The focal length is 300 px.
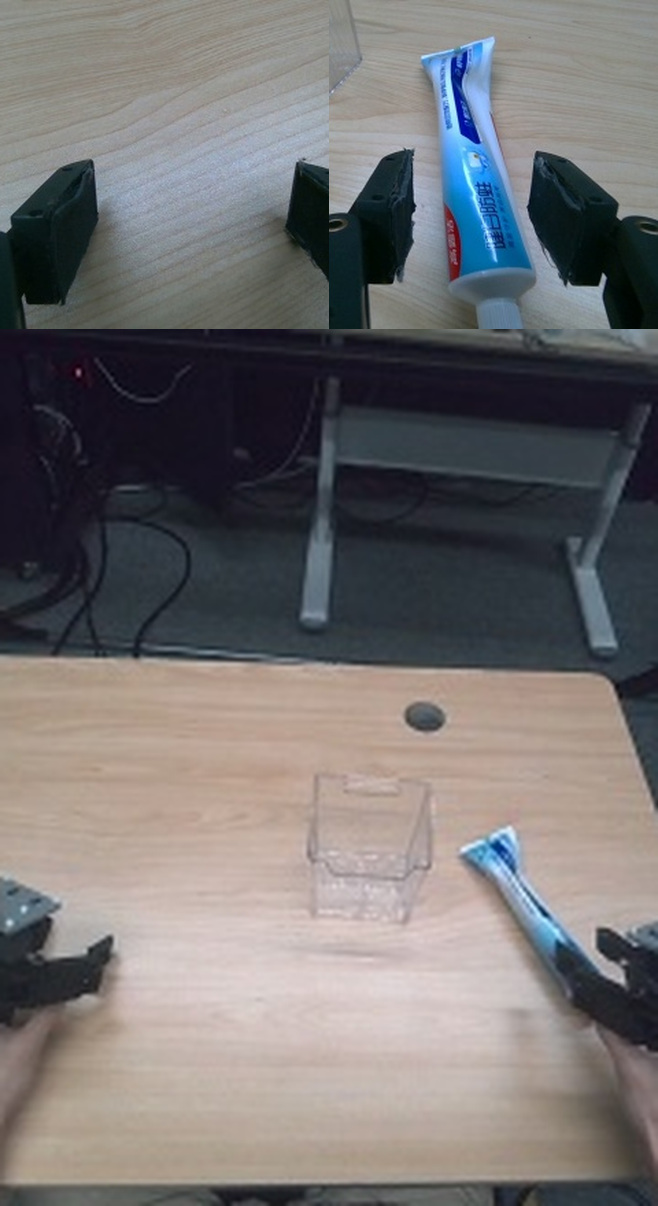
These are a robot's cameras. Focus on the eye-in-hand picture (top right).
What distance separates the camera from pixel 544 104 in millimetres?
225

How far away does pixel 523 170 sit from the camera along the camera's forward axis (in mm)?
188

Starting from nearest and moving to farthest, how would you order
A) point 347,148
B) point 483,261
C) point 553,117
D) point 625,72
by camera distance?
point 483,261 → point 347,148 → point 553,117 → point 625,72

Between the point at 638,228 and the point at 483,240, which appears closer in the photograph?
the point at 638,228

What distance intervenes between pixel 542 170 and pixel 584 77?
176 millimetres

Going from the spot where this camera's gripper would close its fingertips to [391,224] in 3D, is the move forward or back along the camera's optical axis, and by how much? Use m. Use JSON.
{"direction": "back", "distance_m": 0.042}

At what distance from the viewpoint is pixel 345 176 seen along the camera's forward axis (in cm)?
17.2

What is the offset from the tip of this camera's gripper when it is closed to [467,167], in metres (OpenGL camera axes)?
(-0.004, 0.005, -0.027)

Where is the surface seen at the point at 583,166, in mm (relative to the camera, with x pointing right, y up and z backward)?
(54, -1, -194)

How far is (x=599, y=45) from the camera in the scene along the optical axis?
0.275 m

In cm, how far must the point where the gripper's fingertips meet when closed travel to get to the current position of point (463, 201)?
2.1

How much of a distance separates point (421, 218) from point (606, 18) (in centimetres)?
26.6

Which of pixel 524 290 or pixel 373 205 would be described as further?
pixel 524 290

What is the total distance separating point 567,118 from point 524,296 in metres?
0.125

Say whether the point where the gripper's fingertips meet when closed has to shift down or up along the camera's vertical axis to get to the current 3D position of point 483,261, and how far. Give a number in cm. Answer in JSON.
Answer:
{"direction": "down", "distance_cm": 3.0}

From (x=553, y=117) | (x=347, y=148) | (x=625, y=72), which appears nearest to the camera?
(x=347, y=148)

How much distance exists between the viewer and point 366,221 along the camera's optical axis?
0.069m

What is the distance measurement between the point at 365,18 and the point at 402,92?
0.407ft

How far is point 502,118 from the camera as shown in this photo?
0.697 ft

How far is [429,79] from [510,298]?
17.6cm

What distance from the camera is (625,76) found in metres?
0.252

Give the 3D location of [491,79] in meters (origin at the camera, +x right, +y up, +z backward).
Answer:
(-0.002, 0.068, -0.238)

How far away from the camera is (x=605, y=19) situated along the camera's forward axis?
30.2 centimetres

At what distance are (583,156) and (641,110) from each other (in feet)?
0.216

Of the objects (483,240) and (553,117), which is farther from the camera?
(553,117)

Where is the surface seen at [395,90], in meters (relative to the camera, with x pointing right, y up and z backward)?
(-0.076, 0.058, -0.222)

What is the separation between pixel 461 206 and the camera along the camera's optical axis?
5.10 inches
